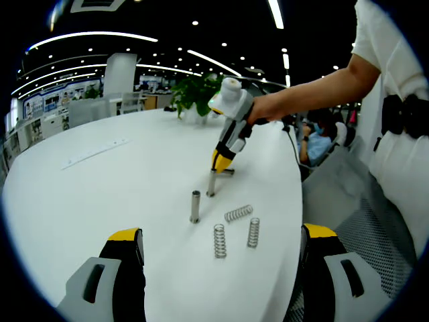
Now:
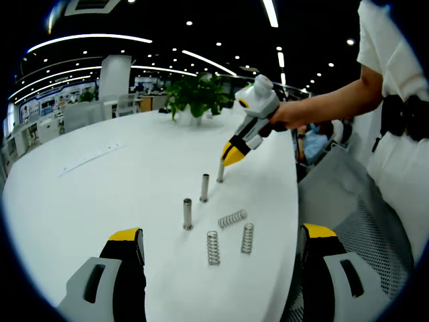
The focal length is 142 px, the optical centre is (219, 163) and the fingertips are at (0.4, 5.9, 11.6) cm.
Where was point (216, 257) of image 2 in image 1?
[223, 250]
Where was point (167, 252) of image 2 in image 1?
[173, 246]
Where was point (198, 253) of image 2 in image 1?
[204, 247]
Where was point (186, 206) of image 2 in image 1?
[195, 199]
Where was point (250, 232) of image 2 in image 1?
[256, 226]
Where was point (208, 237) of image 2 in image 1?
[214, 230]
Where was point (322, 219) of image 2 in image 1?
[325, 218]
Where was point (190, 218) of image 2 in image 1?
[197, 211]
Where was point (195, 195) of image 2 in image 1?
[202, 189]
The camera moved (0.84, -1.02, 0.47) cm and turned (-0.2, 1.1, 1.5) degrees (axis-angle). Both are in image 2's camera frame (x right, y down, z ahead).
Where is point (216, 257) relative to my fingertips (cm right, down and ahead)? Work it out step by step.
Match in image 1: (223, 250)
Lens distortion: too large to triangulate
Depth ≈ 17.0 cm
Right of the camera ≈ -0.4 cm
Down from the camera ≈ 13.3 cm
Offset = (right, down, depth) − fingertips = (-0.4, 13.3, 17.0) − (0.4, 5.9, 11.6) = (-0.8, 7.4, 5.4) cm
Between the fingers? no
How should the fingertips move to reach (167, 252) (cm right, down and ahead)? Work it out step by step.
Match in image 1: (173, 246)
Lens distortion: too large to triangulate
Depth ≈ 16.4 cm
Right of the camera ≈ -7.4 cm
Down from the camera ≈ 12.7 cm
Offset = (right, down, depth) − fingertips = (-7.4, 12.7, 16.4) − (0.4, 5.9, 11.6) = (-7.8, 6.8, 4.8) cm
Between the fingers? no
